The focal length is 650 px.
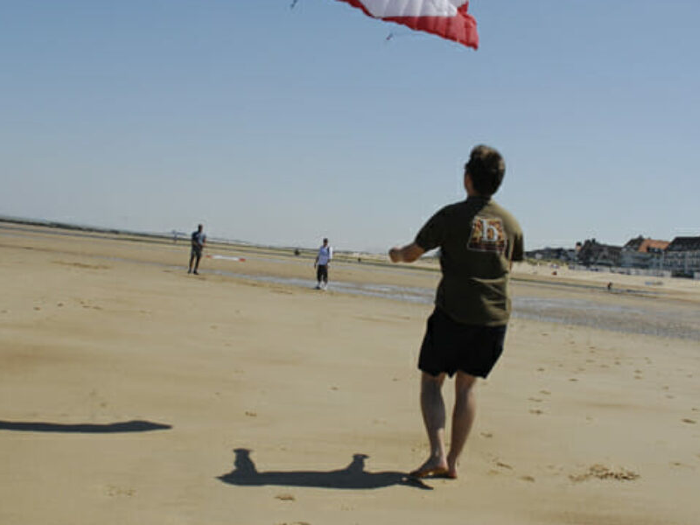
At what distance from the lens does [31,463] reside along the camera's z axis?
3271mm

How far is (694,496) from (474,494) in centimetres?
129

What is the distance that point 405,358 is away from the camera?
317 inches

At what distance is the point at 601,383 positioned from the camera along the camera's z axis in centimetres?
726

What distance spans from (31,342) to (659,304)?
32194mm

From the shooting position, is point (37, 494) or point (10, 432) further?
point (10, 432)

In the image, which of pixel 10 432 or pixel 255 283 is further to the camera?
pixel 255 283

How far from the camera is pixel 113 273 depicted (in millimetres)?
19421

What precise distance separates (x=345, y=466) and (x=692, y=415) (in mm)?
3789

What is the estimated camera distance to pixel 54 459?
11.0ft

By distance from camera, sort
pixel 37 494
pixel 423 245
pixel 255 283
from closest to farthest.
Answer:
1. pixel 37 494
2. pixel 423 245
3. pixel 255 283

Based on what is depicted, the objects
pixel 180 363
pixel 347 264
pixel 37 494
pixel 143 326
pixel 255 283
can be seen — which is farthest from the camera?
pixel 347 264

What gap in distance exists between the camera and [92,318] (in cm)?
866

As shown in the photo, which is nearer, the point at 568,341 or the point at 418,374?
the point at 418,374

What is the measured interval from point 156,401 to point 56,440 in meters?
1.17

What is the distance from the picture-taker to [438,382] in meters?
3.59

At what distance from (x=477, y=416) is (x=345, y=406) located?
3.45 feet

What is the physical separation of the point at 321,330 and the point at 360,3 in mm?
5940

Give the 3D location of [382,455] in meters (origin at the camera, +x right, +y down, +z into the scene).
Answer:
(0.20, 1.18, 3.98)

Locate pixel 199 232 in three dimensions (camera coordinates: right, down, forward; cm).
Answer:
(-542, -109, 2358)

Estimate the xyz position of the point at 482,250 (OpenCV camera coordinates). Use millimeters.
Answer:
(703, -62, 3442)

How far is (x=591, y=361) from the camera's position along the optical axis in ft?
30.0

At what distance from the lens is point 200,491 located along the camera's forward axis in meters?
3.08
